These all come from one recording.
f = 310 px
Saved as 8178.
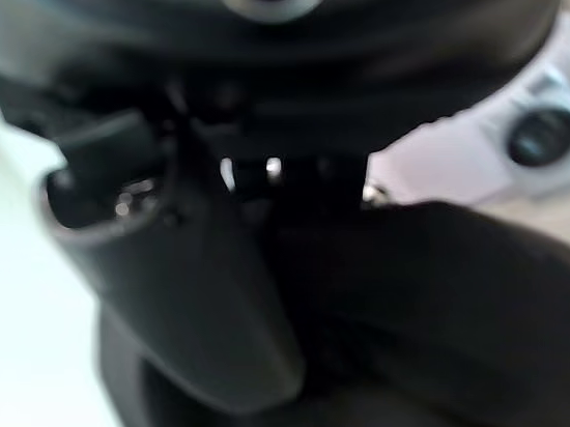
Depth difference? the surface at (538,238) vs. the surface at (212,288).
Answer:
3.3 cm.
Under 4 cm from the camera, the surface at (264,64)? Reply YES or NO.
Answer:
NO.
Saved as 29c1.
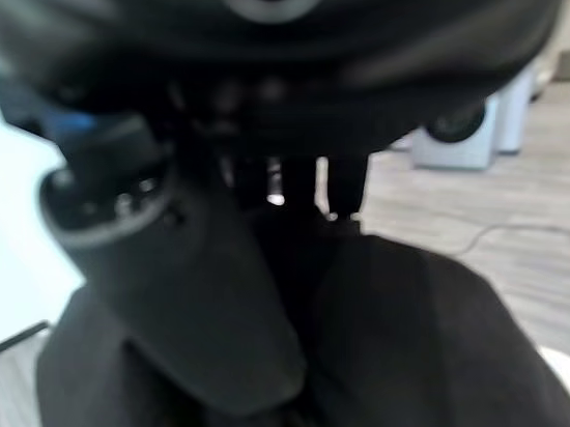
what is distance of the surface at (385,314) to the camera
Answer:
8.5 cm.
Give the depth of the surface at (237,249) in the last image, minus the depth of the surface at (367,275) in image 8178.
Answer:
-2.7 cm.
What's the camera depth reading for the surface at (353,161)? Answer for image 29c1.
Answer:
10.6 cm.
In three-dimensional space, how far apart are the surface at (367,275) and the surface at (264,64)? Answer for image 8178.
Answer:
6.4 cm.
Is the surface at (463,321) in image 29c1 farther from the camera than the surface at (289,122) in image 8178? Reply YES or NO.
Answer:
YES.
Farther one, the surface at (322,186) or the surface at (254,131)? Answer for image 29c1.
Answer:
The surface at (322,186).
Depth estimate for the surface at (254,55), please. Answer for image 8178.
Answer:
5.3 cm.
